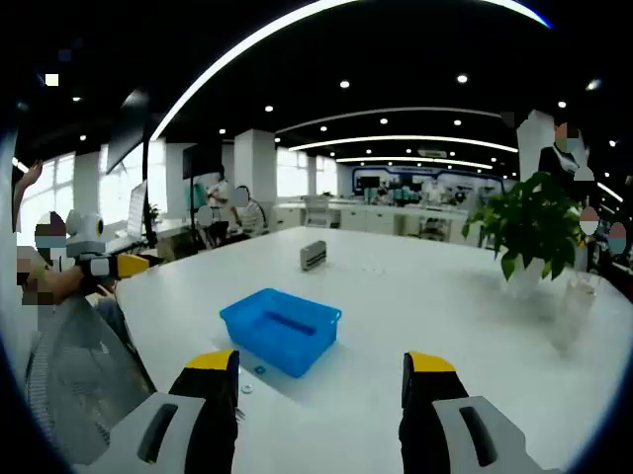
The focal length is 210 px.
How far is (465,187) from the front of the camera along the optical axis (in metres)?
4.126

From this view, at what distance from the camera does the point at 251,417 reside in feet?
0.603

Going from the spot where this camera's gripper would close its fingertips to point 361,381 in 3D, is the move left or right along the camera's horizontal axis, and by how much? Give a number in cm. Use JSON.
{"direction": "right", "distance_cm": 5.4}

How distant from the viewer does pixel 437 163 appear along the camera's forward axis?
4334 mm

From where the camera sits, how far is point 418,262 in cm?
77.0

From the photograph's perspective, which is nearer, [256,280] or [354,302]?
[354,302]

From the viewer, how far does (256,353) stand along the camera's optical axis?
11.78 inches

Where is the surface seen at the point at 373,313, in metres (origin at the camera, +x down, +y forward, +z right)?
(0.132, 0.431, 0.118)

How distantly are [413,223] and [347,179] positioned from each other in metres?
3.203

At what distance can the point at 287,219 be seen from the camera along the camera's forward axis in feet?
10.358

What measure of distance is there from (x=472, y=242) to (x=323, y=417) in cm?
279.9

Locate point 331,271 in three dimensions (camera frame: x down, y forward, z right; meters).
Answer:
(0.063, 0.726, 0.044)

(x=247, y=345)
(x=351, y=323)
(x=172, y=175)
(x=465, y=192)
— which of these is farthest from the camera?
(x=465, y=192)

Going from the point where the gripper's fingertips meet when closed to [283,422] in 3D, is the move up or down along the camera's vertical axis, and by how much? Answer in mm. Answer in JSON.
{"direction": "down", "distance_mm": 135}

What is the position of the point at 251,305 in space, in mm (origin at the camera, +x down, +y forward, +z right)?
(105, 391, -134)

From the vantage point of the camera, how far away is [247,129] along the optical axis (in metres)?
3.495

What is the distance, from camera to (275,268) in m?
0.783

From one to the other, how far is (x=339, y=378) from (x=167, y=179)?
4.593 metres

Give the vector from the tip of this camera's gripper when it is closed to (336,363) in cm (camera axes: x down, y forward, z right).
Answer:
(10.8, 16.1, 2.3)

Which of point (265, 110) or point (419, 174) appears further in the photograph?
point (419, 174)

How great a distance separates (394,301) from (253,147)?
4.124 meters

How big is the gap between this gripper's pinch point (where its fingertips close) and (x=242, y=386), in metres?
0.198

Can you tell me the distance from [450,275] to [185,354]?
0.769 metres

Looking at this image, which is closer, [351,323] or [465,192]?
[351,323]

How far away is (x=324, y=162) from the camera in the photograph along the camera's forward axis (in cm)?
515.1

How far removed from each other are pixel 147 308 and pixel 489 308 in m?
0.894

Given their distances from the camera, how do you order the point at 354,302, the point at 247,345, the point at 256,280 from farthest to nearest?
the point at 256,280 > the point at 354,302 > the point at 247,345
